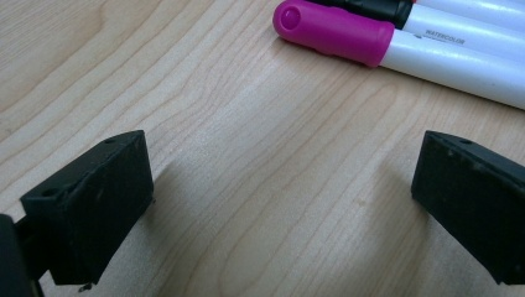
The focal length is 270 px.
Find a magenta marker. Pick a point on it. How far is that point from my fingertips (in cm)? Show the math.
Where the fingertips would meet: at (286, 153), depth ~ 11.2 cm
Magenta marker: at (347, 35), depth ~ 10.4 cm
Ahead = object depth - fingertip depth = 10.4 - 11.2 = -0.8 cm
Right of the fingertips ~ 2.3 cm
Down from the fingertips ~ -4.6 cm
Total distance = sqrt(ahead**2 + right**2 + down**2) = sqrt((-0.8)**2 + 2.3**2 + (-4.6)**2) = 5.2 cm
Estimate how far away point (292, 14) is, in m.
0.108
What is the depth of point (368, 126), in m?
0.105
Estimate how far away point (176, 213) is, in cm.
9.2
